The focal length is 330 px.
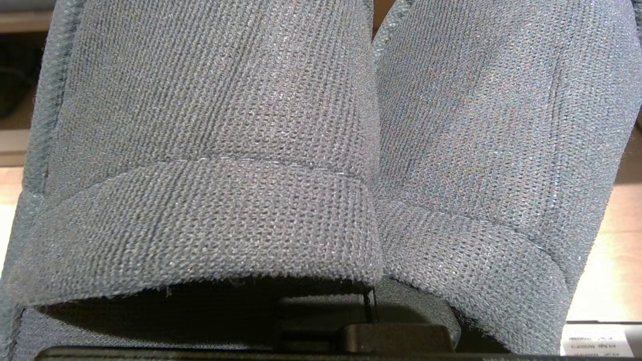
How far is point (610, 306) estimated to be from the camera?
0.680 meters

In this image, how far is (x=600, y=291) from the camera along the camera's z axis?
69.5 cm

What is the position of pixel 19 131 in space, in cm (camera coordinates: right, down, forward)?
(-84.9, -14.7, 89.8)

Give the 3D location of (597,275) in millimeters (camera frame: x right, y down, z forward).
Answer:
(604, 201, 711)

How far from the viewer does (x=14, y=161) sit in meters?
0.896

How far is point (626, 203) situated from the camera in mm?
787

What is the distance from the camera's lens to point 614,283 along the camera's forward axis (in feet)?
2.302

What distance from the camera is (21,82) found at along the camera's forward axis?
949 mm

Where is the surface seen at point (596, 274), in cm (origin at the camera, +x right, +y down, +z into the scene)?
(60.2, 19.9, 71.2)

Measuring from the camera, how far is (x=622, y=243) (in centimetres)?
74.0

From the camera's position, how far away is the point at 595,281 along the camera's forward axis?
706mm

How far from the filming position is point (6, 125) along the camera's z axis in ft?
3.018
